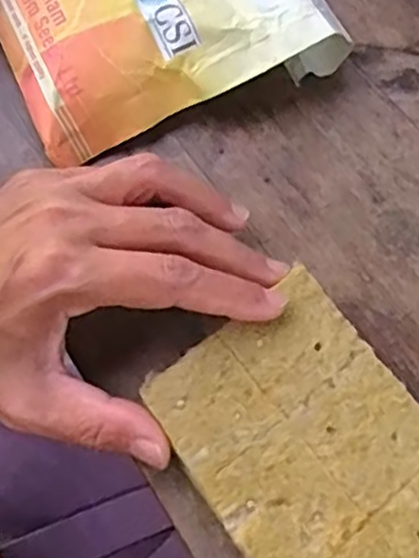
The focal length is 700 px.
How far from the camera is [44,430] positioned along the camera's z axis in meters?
0.245

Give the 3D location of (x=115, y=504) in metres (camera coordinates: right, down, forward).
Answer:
(-0.066, 0.156, 0.505)

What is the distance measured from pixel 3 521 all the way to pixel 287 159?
32.1 centimetres

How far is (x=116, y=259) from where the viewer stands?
9.31 inches

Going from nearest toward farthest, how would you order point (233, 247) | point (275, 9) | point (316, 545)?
1. point (316, 545)
2. point (233, 247)
3. point (275, 9)

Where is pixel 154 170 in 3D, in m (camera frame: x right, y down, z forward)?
(-0.020, -0.040, 0.253)

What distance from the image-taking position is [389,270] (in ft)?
0.924

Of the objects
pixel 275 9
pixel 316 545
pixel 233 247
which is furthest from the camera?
pixel 275 9

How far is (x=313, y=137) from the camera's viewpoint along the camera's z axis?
0.301 meters

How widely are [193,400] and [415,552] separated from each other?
0.083m

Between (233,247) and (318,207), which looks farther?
(318,207)

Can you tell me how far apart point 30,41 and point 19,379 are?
0.470 feet

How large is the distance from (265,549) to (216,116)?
174 millimetres

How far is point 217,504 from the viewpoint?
0.766 feet

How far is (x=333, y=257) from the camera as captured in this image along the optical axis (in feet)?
0.931

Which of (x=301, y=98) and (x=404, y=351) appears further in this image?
(x=301, y=98)

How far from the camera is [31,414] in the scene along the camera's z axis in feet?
0.807

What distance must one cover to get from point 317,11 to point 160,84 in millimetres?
72

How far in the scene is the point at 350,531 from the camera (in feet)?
0.748

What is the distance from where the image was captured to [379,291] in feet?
0.917

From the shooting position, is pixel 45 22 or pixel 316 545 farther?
pixel 45 22

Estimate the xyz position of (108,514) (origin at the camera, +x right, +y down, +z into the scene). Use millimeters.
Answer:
(-70, 162, 503)
